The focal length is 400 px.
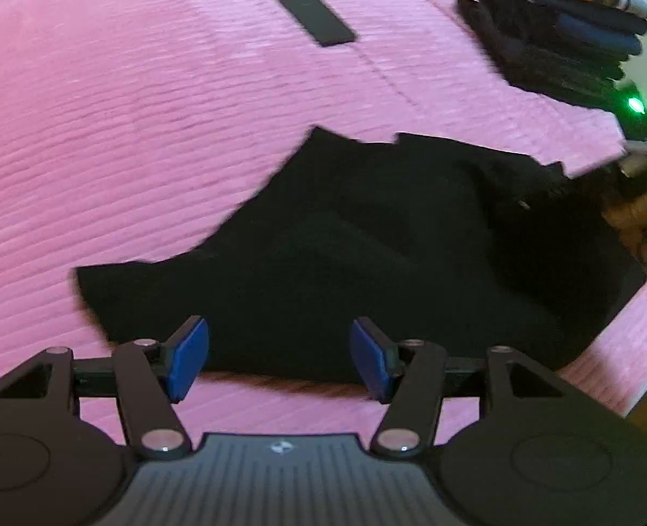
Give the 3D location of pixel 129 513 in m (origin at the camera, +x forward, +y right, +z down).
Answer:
(0.046, -0.028, 0.038)

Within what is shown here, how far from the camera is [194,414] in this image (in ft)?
1.019

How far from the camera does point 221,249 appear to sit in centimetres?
36.9

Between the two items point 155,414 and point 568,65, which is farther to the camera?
point 568,65

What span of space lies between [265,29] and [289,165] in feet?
0.911

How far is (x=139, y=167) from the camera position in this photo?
39.4cm

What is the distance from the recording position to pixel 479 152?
0.498m

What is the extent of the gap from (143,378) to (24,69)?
24.10 inches

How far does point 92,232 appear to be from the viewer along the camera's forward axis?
0.353 metres

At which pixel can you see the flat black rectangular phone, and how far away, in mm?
(316, 19), 573 mm

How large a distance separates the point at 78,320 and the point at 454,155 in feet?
1.542

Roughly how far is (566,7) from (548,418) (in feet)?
2.448

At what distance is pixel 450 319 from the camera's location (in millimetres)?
385

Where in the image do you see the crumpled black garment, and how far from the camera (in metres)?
(343, 261), 0.390 metres

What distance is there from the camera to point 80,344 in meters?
0.308

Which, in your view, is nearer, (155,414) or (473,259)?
(155,414)

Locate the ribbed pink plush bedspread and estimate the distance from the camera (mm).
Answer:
(100,127), 406 mm

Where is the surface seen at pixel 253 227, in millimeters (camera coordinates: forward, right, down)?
(387, -69, -35)

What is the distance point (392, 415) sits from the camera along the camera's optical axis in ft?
0.252

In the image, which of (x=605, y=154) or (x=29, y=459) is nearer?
(x=29, y=459)
